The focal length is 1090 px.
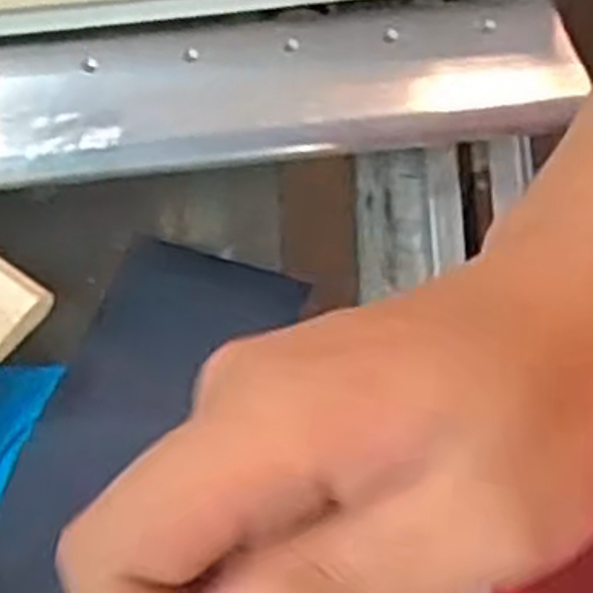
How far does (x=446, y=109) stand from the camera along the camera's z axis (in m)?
0.557

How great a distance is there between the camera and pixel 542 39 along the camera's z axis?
0.580 meters

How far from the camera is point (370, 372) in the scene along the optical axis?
0.202 m

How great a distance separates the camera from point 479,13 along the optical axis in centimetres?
58.9

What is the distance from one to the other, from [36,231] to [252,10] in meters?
0.167

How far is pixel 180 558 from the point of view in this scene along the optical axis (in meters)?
0.196

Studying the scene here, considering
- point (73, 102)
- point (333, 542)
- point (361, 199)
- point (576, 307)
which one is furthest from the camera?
point (361, 199)

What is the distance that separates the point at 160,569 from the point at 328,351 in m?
0.049

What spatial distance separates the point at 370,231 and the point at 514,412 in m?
0.405

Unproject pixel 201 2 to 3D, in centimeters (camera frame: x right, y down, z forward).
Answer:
(-5.1, -15.7, 56.8)

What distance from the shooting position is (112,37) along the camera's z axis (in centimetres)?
57.0

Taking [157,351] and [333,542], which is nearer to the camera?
[333,542]

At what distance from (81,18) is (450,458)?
430 mm

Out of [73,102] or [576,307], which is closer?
[576,307]

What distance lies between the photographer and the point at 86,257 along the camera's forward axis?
1.930 feet

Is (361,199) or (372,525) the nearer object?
(372,525)

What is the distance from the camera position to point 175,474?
0.653ft

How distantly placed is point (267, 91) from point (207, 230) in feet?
0.290

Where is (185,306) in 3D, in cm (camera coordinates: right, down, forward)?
(-6.0, 0.5, 58.4)

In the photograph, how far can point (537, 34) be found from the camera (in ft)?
1.906

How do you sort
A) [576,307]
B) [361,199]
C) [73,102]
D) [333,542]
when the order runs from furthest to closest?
[361,199]
[73,102]
[576,307]
[333,542]

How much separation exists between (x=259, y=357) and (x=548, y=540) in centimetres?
6.0

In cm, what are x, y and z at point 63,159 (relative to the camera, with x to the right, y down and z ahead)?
(-11.5, -6.8, 52.8)
